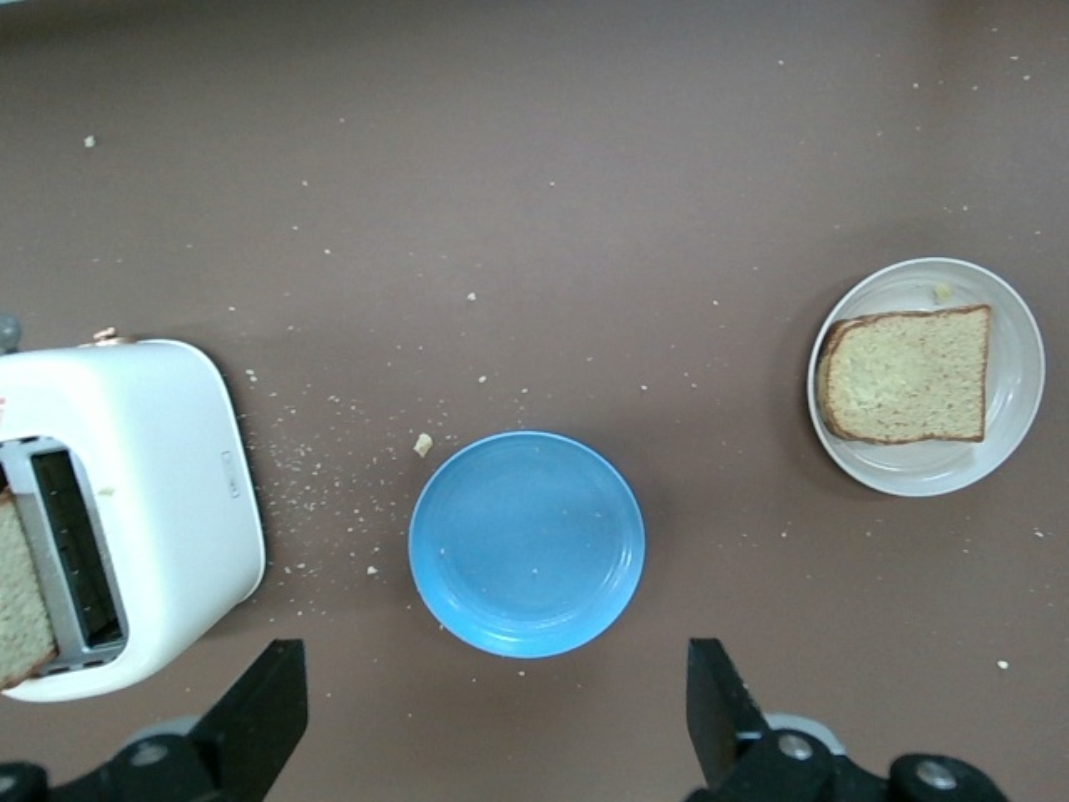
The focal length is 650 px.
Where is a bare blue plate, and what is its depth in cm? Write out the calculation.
Position in the image: (526, 545)
Edge pixels: (408, 545), (645, 545)
Apparent size = 645 − 408 = 237 px
Actual size ≈ 19.9 cm
Distance = focal length × actual size / apparent size = 650 × 19.9 / 237 = 54.6 cm
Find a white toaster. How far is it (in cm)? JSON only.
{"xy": [134, 485], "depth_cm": 39.7}
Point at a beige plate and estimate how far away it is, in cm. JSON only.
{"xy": [1019, 420], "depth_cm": 53.6}
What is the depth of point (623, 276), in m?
0.54
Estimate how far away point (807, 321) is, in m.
0.54
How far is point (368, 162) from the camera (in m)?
0.52
